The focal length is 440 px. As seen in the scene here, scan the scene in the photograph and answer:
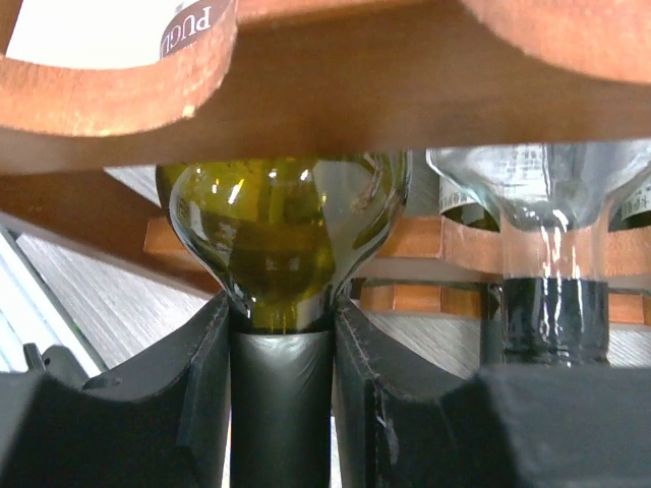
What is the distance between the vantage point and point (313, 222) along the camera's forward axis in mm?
103

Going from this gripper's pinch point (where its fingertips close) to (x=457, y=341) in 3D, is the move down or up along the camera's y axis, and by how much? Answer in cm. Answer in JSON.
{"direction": "down", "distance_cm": 4.2}

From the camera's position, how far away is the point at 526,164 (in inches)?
5.50

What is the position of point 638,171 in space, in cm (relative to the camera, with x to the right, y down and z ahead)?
(9.4, -2.2, 13.9)

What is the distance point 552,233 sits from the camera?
0.462 ft

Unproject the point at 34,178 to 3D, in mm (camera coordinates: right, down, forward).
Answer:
(-87, -20, 125)

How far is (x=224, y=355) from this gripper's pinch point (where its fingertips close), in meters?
0.038

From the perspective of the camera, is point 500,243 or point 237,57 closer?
point 237,57

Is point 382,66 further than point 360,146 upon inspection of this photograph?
No

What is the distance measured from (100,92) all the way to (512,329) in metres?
0.132

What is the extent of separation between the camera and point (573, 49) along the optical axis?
0.059 m

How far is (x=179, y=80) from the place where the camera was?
7.9 cm

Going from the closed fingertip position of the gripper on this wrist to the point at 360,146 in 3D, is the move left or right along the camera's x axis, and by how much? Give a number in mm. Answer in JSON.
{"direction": "right", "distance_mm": 22}

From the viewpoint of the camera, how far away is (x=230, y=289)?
115 millimetres

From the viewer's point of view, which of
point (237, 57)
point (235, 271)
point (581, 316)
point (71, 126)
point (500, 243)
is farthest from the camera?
point (500, 243)

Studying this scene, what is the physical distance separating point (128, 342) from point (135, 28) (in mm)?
320

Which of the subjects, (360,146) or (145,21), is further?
(145,21)

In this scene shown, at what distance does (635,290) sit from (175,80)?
0.245 meters

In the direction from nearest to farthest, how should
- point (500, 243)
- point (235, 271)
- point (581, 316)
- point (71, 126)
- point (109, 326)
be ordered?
point (71, 126)
point (235, 271)
point (581, 316)
point (500, 243)
point (109, 326)

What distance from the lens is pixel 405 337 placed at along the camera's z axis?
29.2 cm

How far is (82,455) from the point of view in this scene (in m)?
0.044

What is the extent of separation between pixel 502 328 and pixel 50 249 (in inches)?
15.27

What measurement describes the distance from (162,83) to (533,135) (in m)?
0.067

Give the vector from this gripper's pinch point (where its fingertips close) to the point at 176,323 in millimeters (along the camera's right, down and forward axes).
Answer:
(-100, 42, 182)

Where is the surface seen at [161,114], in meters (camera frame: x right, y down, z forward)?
(-0.031, -0.024, 0.080)

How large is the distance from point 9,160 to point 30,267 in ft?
1.159

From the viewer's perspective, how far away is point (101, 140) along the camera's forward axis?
0.277ft
